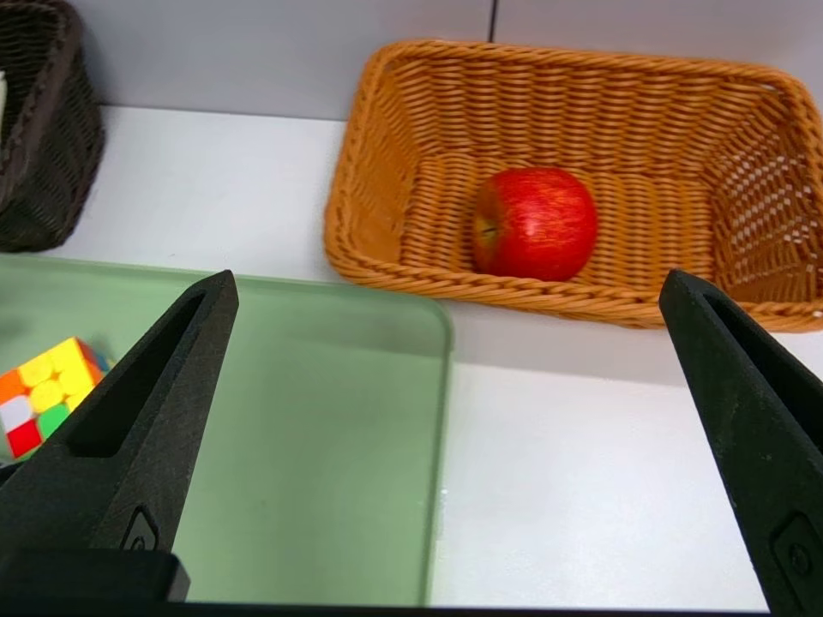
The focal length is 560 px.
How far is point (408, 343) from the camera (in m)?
0.39
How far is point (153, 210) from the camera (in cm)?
45.3
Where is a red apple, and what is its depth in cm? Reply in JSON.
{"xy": [534, 223], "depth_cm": 32.6}
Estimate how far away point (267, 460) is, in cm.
36.0
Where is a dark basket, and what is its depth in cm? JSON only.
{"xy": [44, 170], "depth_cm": 38.6}
